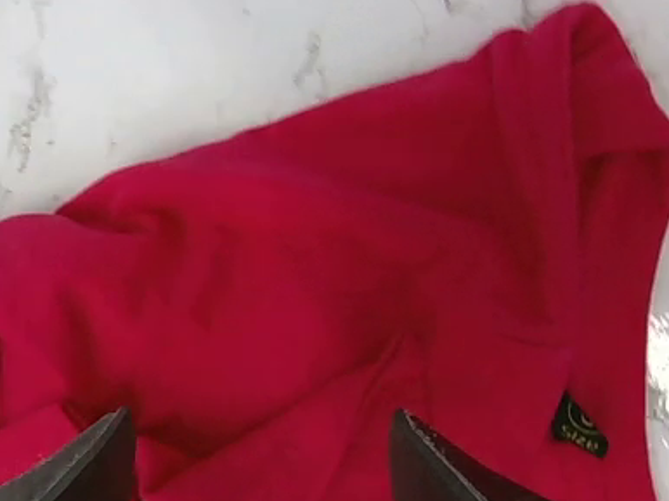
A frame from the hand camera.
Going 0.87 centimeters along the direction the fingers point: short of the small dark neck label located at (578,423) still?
Yep
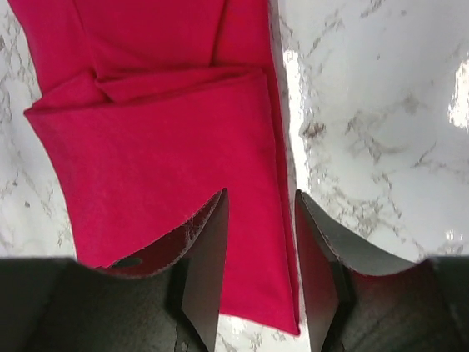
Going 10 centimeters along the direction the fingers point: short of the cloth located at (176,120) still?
Nope
